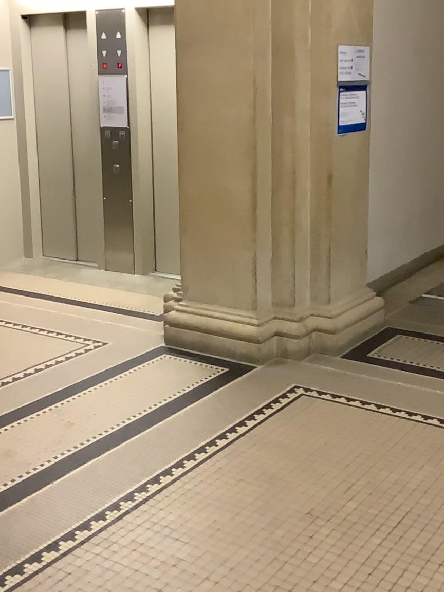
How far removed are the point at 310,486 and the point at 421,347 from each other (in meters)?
1.84

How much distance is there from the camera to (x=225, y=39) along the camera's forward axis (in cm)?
451

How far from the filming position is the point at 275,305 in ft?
16.1

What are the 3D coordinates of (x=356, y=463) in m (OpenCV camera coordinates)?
(0.57, 0.70, 3.53)

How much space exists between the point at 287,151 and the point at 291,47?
1.96 feet

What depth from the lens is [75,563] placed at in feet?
9.41

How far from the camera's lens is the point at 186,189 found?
16.1 ft

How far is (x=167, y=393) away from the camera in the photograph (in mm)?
4348

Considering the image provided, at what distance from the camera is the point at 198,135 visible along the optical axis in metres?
4.77

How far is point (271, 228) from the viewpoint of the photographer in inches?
188

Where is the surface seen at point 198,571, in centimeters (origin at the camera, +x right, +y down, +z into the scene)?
(-8, 91, 281)

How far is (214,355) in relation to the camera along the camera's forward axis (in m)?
4.93

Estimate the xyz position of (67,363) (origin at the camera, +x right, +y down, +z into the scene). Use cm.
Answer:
(-89, 38, 479)

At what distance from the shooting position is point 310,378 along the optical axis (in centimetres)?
450
